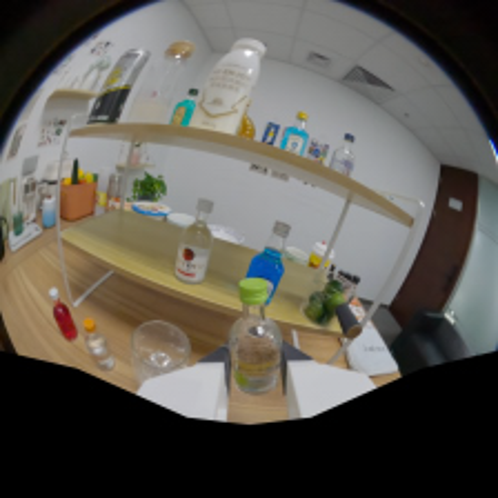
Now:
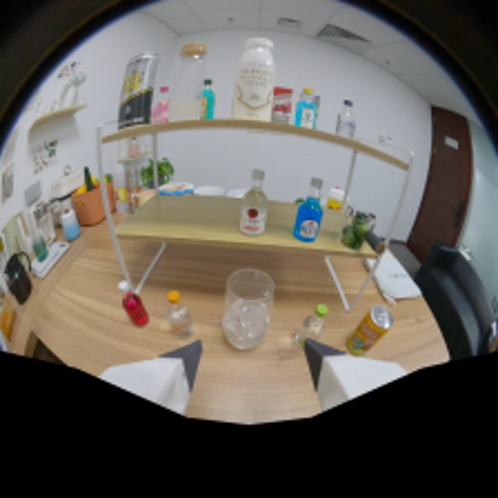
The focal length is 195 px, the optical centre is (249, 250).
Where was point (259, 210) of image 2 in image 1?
[196, 251]
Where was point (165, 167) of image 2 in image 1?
[158, 185]
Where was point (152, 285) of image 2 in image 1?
[92, 303]
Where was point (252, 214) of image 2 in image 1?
[187, 255]
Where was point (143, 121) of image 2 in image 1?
[107, 119]
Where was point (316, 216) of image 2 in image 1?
[274, 274]
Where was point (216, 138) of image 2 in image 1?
[217, 170]
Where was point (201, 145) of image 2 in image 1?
[201, 173]
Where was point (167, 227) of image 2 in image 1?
[104, 246]
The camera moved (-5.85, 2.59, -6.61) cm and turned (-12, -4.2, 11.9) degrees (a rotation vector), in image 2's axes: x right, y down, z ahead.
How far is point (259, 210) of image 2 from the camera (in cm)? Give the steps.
Same point in image 1: (196, 251)
Lens distortion: small
Corrected for the turn = (196, 251) rotated by (12, 4.2, -11.9) degrees = (207, 220)
Disparity in x = 207 - 259 = -52 px
Pixels from centre = 207 - 249 = -42 px
Depth = (focal length · move right - pixels from centre · move ahead) / disparity = (195 · (-5.85) - (-42) · (-6.61)) / (-52) = (-1140.75 - 277.62) / (-52) = -1418.37 / (-52) = 27.3 cm
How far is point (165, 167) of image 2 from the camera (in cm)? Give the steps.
Same point in image 1: (158, 185)
Lens distortion: too large to triangulate
Depth ≈ 128.5 cm
